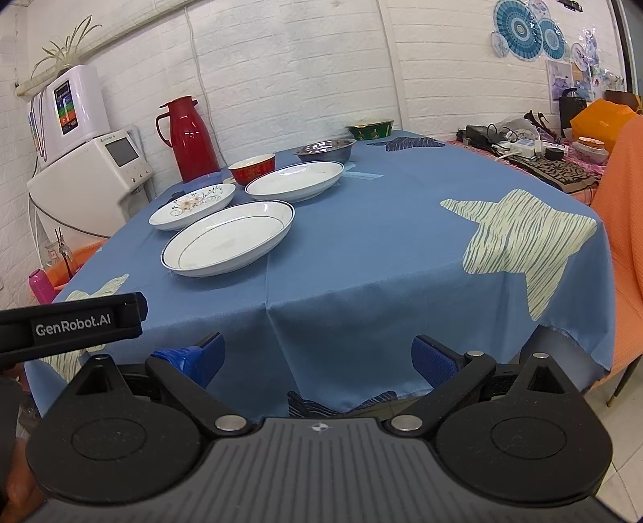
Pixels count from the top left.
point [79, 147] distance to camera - 66.3 cm
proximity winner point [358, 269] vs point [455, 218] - point [358, 269]
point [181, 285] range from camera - 32.0 cm
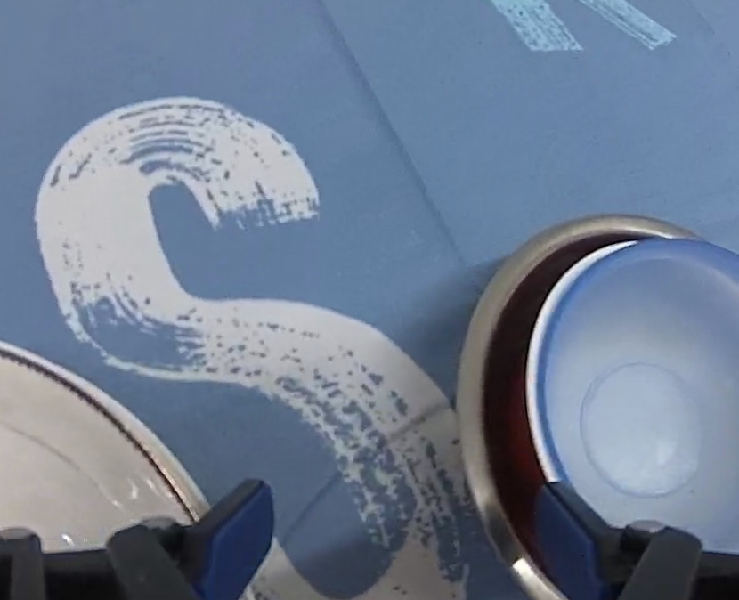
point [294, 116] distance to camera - 25.4 cm
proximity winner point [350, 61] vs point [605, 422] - point [605, 422]
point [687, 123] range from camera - 31.1 cm
